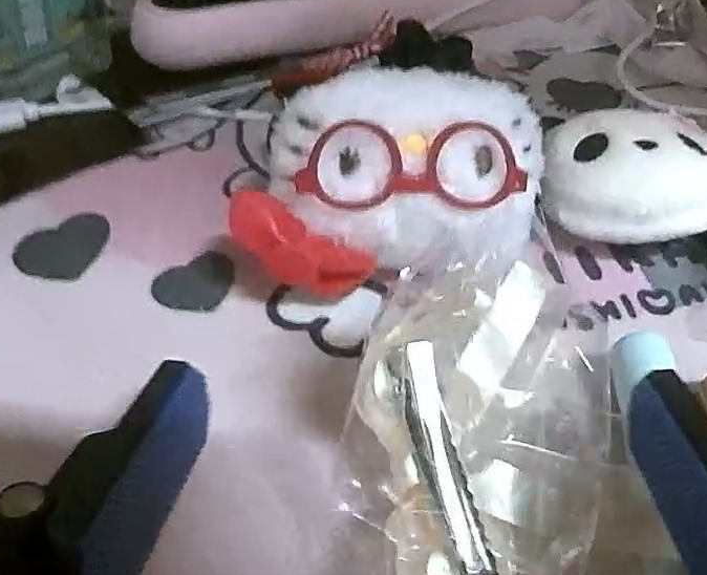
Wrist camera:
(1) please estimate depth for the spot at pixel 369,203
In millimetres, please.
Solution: About 141 millimetres
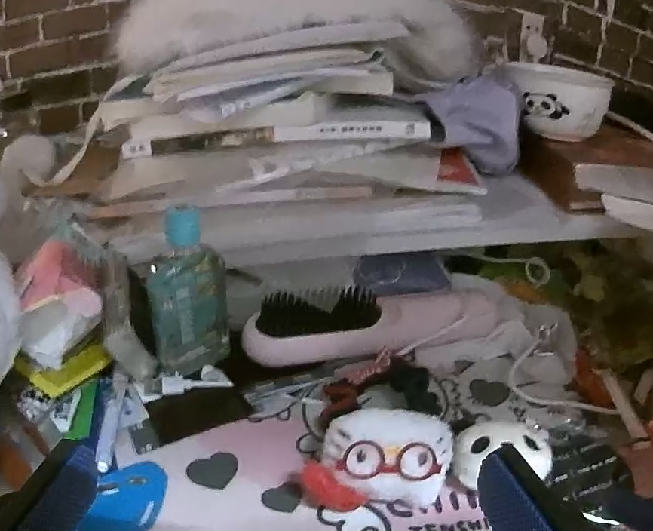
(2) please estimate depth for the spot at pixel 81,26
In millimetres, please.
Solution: About 522 millimetres
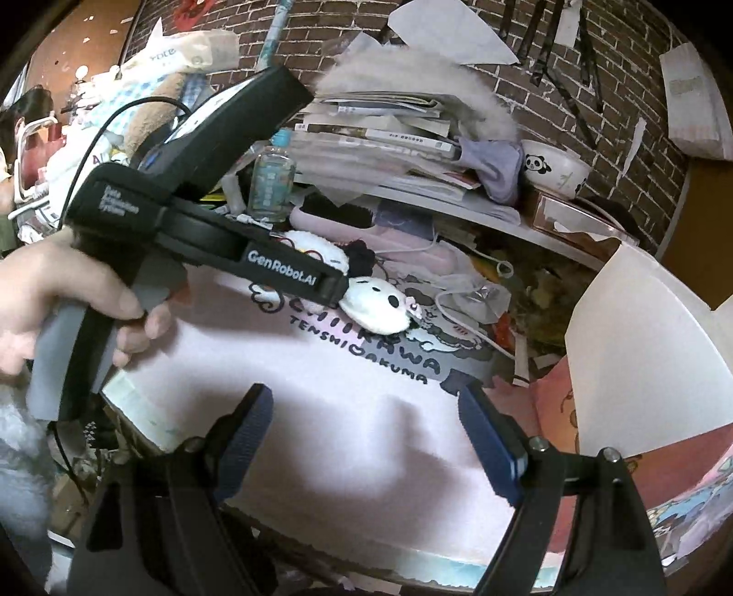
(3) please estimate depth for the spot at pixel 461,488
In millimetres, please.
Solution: About 121 millimetres
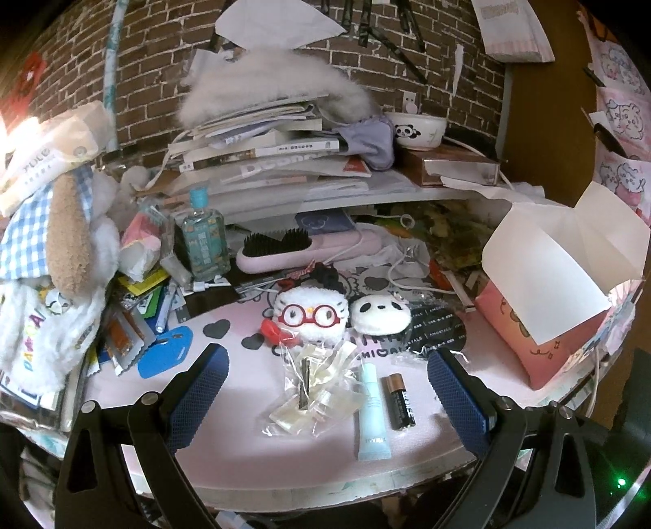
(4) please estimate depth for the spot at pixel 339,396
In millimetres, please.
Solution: About 186 millimetres
